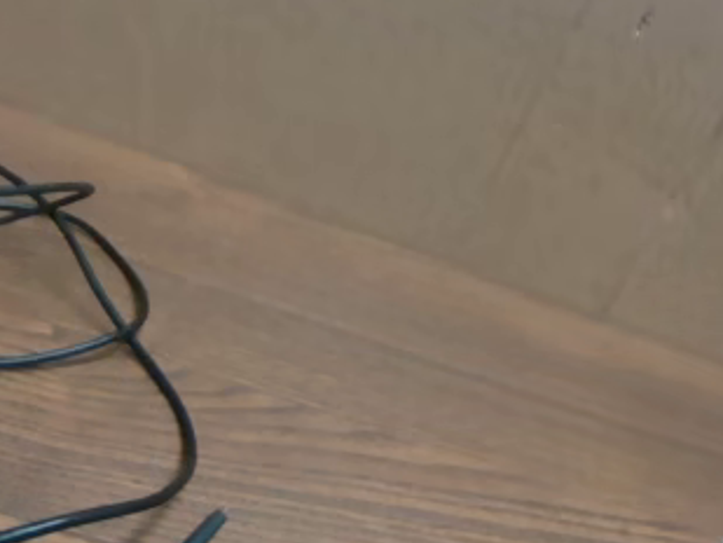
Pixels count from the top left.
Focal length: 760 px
[request] In terms of distance to the camera, which is greater: the spot at <181, 202> or the spot at <303, 431>?
[reply] the spot at <181, 202>
[request] Depth of the spot at <359, 78> from the viewer?
[reply] approx. 58.7 cm
[request] Depth estimate for the spot at <347, 221>, please.
[reply] approx. 63.6 cm
[request] how far apart the spot at <303, 431> and the spot at <115, 8>
[reply] approx. 35.9 cm
[request] Need depth of the spot at <115, 8> from the camera.
[reply] approx. 56.2 cm
